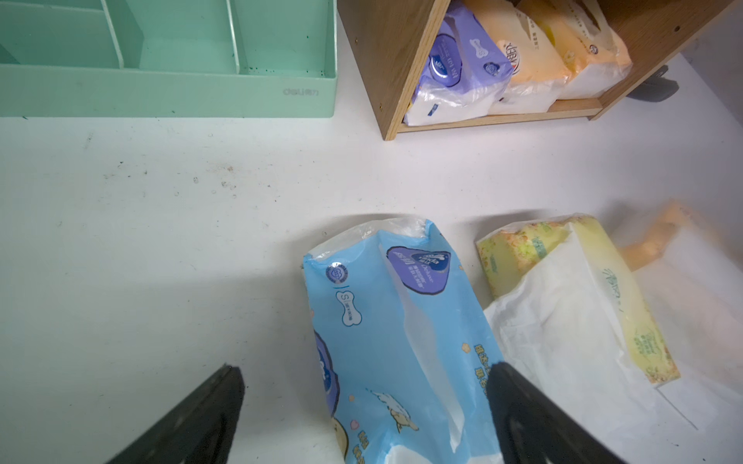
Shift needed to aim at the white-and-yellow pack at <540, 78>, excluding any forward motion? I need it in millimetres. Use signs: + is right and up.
[+175, +97]
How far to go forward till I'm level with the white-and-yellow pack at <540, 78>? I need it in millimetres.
237
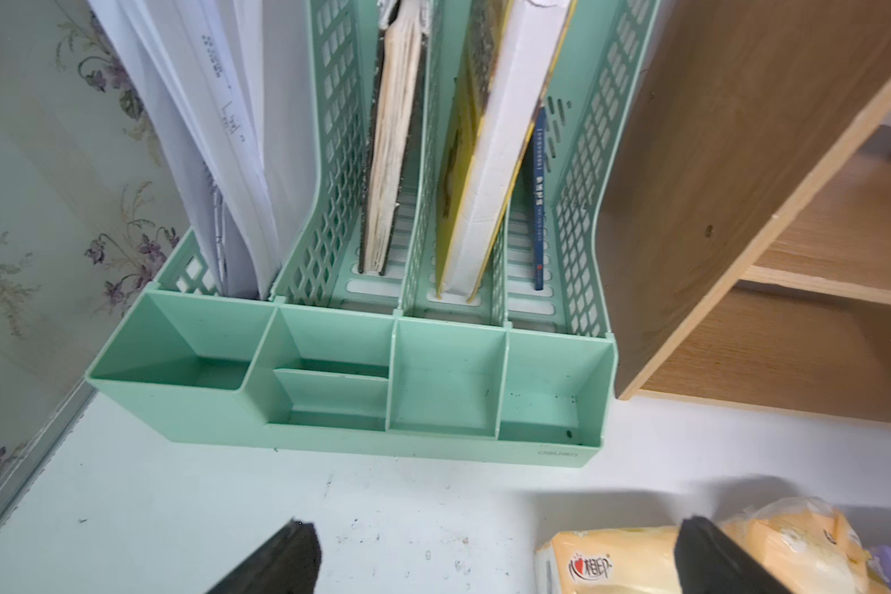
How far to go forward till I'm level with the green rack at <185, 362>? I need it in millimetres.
184
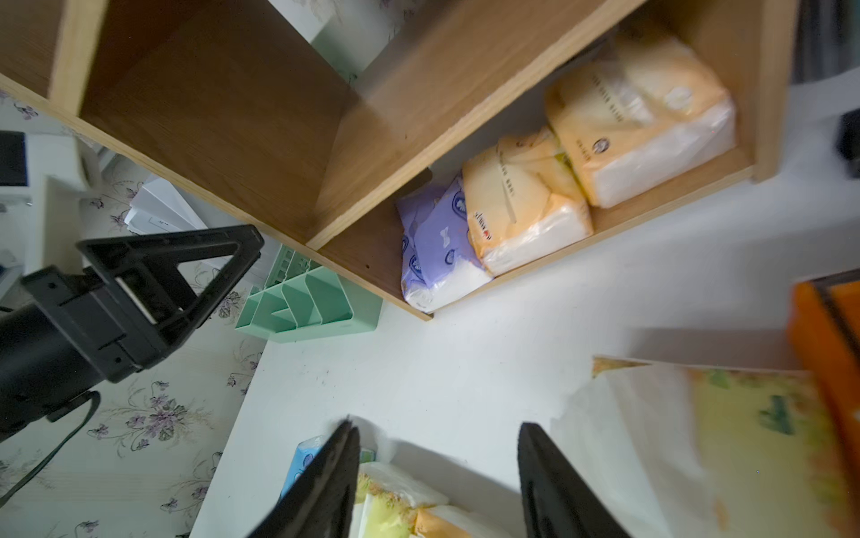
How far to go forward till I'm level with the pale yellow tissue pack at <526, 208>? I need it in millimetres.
176
